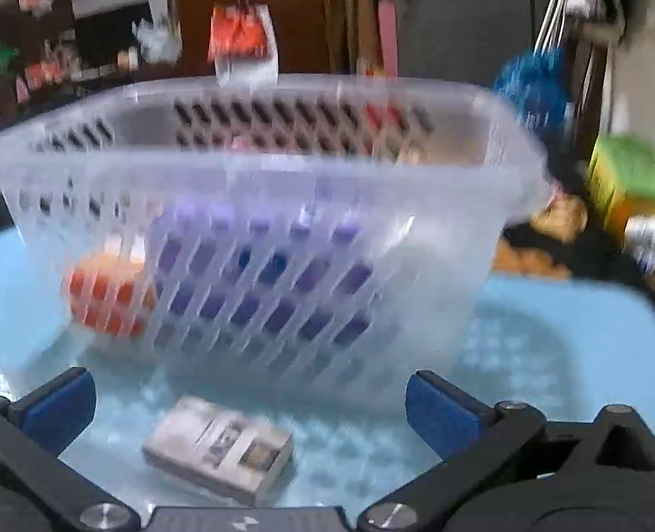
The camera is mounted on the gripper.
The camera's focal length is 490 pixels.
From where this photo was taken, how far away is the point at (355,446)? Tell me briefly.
About 0.220 meters from the camera.
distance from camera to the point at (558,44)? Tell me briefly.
It's 1.479 meters away.
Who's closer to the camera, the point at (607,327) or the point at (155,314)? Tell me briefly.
That's the point at (155,314).
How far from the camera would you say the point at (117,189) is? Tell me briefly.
0.186 meters, roughly.
